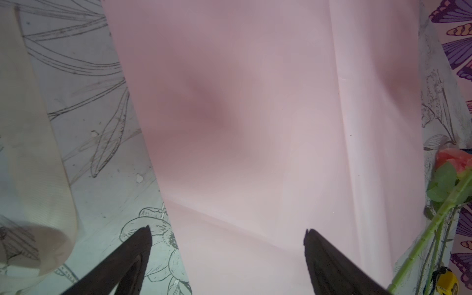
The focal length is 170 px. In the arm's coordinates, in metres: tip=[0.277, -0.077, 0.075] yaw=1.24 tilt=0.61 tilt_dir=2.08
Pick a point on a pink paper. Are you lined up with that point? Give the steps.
Pink paper: pixel (274, 91)
Where the gripper would land if it went straight down: (194, 200)
Gap right in the picture: about 0.090 m
Gap up in the picture: about 0.103 m
Picture right, in the arm's axes = (cos(yaw), sin(yaw)) = (cos(1.24), sin(1.24)) = (0.325, 0.946)
Picture up, in the arm's axes = (-sin(yaw), cos(yaw)) = (-0.946, 0.325)
Move = gap right * picture right + gap up * picture up = 0.090 * (0.325, 0.946) + 0.103 * (-0.946, 0.325) = (-0.068, 0.119) m
Goal = tip + move = (0.277, -0.077) + (-0.068, 0.119) = (0.209, 0.042) m
Distance to move = sqrt((-0.068)^2 + 0.119^2) = 0.137 m
Lined up (within 0.02 m)? 0.137 >= 0.02, so no
